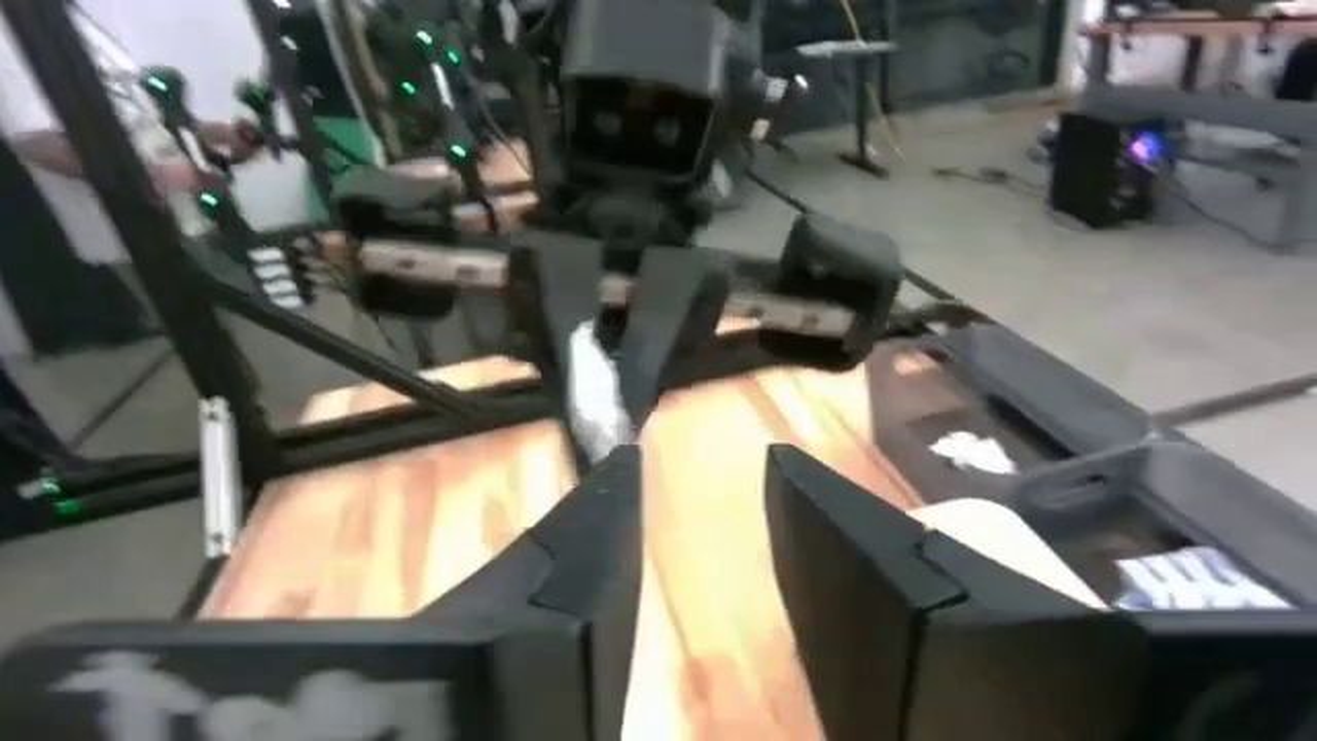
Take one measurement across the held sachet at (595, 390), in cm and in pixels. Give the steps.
True span ≈ 1.4 cm
Opposite edges: (566, 399), (618, 384)
Apparent span = √((618 - 566)² + (399 - 384)²) = 54 px
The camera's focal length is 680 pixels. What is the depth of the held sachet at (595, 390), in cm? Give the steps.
Distance = focal length · true span / apparent span = 680 · 1.4 / 54 = 17.6 cm
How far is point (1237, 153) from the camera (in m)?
2.857
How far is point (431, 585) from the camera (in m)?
0.538
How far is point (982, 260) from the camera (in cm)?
294.9
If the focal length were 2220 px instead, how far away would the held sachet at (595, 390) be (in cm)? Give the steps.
Distance = focal length · true span / apparent span = 2220 · 1.4 / 54 = 57.6 cm
